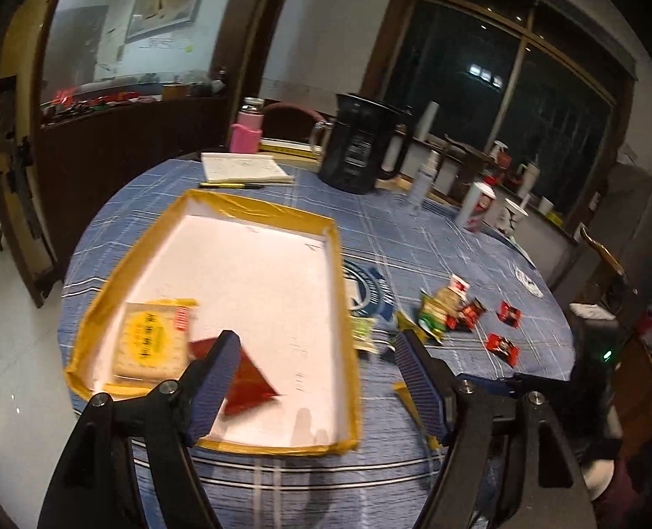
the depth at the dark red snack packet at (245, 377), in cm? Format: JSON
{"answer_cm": 18}
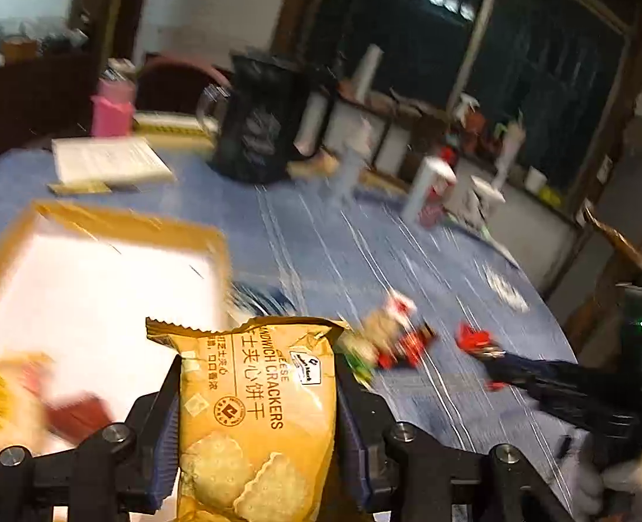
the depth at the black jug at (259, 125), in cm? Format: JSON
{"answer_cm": 58}
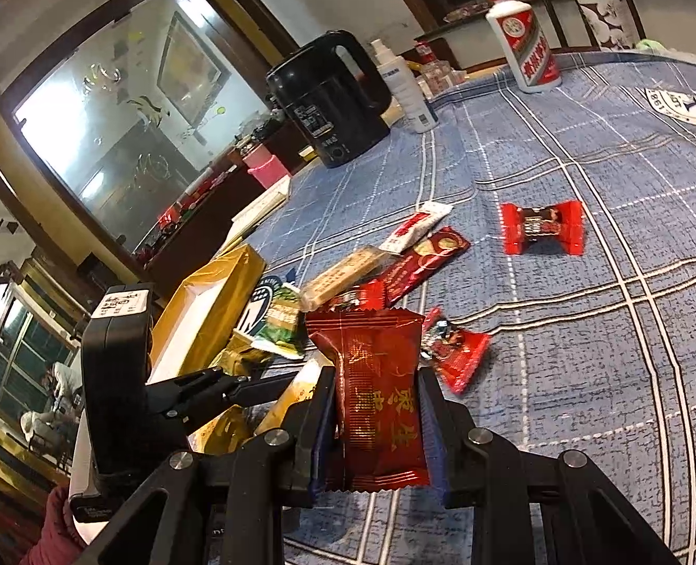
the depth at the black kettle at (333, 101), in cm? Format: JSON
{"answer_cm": 51}
